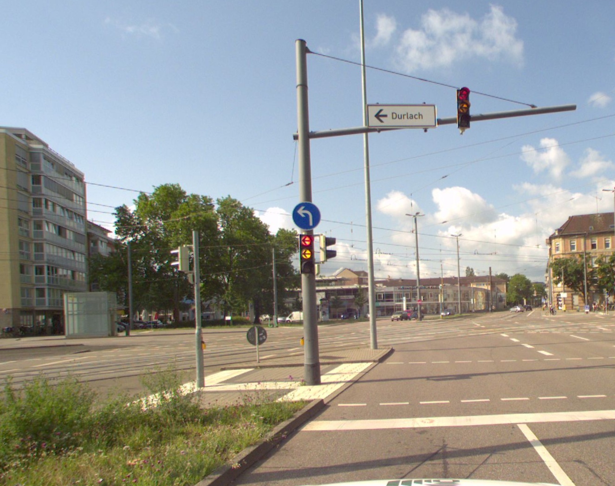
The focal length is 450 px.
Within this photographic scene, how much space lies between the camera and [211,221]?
2539 inches

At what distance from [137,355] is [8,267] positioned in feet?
144

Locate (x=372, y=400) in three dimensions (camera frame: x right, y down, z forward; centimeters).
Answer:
(112, 265, 744)

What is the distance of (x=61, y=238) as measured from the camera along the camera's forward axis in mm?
69069

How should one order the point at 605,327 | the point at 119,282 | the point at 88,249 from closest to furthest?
the point at 605,327, the point at 119,282, the point at 88,249

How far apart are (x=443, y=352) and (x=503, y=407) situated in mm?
9600

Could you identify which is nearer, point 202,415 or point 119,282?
point 202,415

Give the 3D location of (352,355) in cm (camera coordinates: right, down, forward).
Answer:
(149, 357, 1434)

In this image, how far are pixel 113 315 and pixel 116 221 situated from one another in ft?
80.2

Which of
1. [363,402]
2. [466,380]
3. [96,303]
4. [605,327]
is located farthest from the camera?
[96,303]

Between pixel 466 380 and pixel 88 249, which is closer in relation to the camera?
pixel 466 380

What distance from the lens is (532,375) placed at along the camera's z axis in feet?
30.4

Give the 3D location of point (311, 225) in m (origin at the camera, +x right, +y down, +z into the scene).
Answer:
(0.17, -0.36, 9.95)

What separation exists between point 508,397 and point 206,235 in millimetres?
59312

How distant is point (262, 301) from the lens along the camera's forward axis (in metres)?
77.1

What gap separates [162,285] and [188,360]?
197 feet

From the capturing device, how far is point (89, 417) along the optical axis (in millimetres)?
5667

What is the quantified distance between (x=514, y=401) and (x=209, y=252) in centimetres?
6096

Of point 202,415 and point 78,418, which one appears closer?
point 78,418

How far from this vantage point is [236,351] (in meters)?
21.3

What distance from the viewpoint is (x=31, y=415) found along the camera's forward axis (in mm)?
5548

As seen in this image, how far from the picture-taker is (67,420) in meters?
6.36

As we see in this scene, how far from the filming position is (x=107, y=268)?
67195 millimetres
